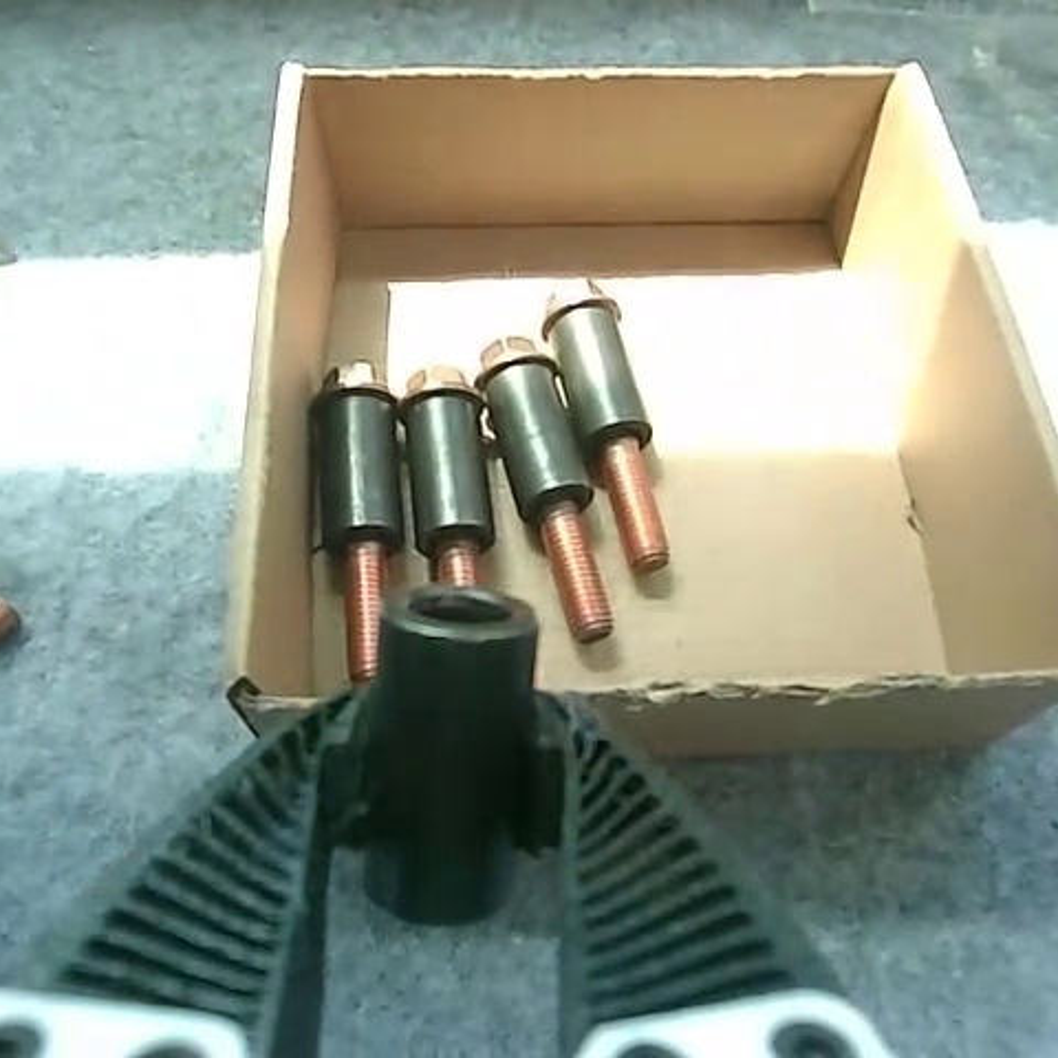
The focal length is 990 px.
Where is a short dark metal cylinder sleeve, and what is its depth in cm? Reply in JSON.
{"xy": [444, 732], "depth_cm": 11.7}
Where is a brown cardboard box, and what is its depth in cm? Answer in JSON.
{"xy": [884, 578], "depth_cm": 22.7}
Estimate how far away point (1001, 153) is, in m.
0.304
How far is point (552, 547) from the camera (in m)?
0.221
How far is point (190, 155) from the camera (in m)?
0.291
